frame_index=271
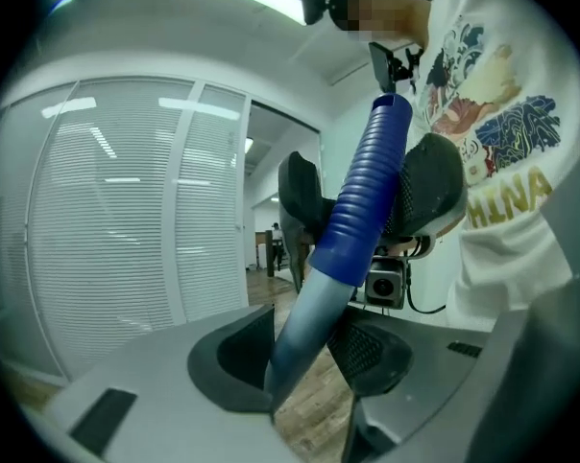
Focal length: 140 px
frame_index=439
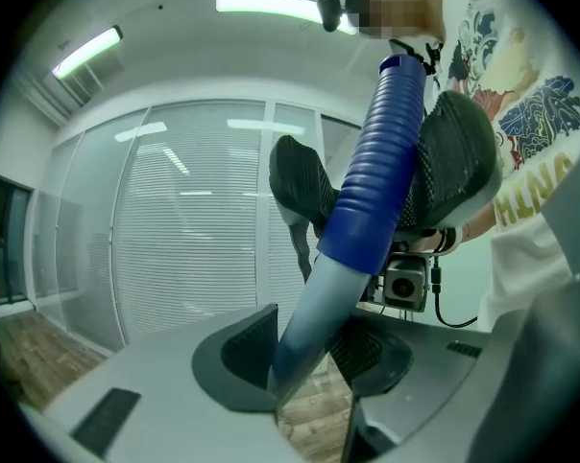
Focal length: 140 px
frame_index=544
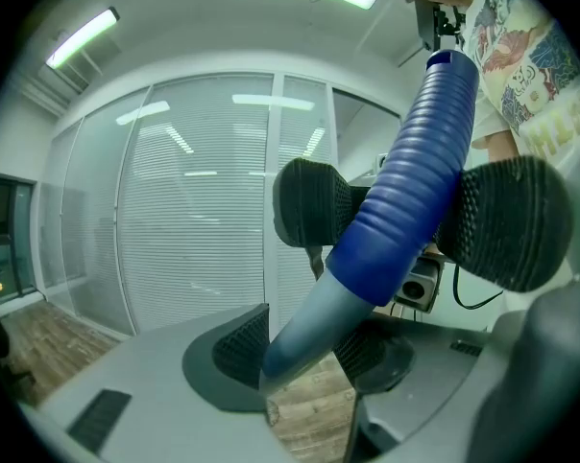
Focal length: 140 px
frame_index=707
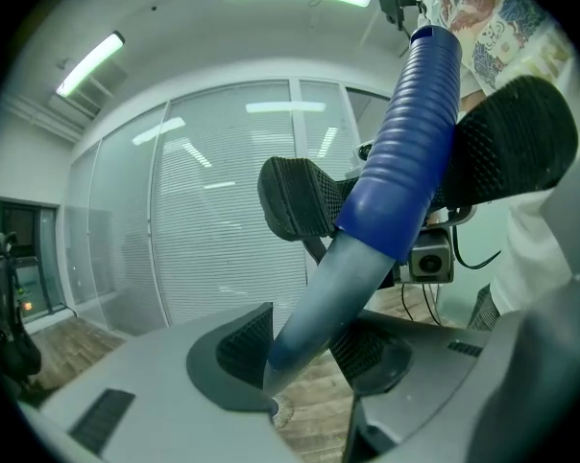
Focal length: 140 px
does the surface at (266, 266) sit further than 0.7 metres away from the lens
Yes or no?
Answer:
Yes
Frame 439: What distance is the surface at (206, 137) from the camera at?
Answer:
About 1.01 metres
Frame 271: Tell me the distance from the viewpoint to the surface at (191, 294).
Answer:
About 0.84 metres
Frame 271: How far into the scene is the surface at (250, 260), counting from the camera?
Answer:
About 4.64 metres
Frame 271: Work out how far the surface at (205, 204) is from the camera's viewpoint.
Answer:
About 0.94 metres
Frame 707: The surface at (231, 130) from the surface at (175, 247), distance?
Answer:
About 1.04 metres
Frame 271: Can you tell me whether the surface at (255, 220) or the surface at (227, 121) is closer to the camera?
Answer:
The surface at (227, 121)
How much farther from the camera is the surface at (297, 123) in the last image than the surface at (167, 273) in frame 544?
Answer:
0.14 metres
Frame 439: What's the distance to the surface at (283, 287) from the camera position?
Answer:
About 1.02 metres
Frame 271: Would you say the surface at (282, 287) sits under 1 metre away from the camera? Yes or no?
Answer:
No
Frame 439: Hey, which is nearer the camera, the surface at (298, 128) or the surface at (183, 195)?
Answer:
The surface at (183, 195)
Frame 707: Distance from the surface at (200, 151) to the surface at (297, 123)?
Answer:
About 0.82 metres
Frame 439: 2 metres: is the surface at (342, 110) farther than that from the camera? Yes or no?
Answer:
No
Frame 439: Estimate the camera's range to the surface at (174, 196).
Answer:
About 0.92 metres
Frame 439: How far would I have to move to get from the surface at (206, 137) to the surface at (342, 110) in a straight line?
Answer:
About 1.44 metres
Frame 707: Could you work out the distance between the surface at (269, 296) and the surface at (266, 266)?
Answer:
About 0.24 metres
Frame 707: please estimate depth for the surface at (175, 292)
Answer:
About 0.98 metres
